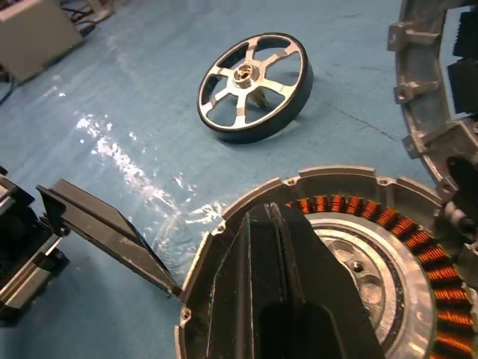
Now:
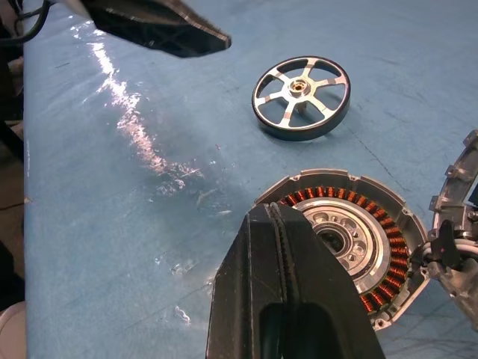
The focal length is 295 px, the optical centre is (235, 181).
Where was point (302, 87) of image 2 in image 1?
[248, 74]
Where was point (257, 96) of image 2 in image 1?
[202, 103]
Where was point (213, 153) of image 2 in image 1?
[169, 187]
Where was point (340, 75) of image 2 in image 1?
[290, 43]
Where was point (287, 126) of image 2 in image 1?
[244, 123]
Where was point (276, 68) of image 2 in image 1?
[216, 65]
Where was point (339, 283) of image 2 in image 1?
on the gripper
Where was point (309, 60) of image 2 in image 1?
[250, 41]
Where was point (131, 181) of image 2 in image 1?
[82, 251]
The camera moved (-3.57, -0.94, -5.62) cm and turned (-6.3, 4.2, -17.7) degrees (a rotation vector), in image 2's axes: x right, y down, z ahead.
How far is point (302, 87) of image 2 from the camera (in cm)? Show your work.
Match in image 1: (248, 74)
Lens distortion: small
With the camera's turn undone = (248, 74) rotated by (6.3, -4.2, 17.7) degrees = (265, 43)
Disparity in y = 43 - 87 = -44 px
Pixels from centre = 43 - 181 = -138 px
Depth = (focal length · move down - pixels from centre · move ahead) / disparity = (295 · (-0.94) - (-138) · (-5.62)) / (-44) = (-277.3 - 775.56) / (-44) = -1052.86 / (-44) = 23.9 cm
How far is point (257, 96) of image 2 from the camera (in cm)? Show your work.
Match in image 1: (202, 103)
Lens distortion: small
With the camera's turn undone = (202, 103) rotated by (6.3, -4.2, 17.7) degrees = (210, 57)
Disparity in x = 210 - 257 = -47 px
Pixels from centre = 210 - 235 = -25 px
Depth = (focal length · move right - pixels from centre · move ahead) / disparity = (295 · (-3.57) - (-25) · (-5.62)) / (-47) = (-1053.15 - 140.5) / (-47) = -1193.65 / (-47) = 25.4 cm
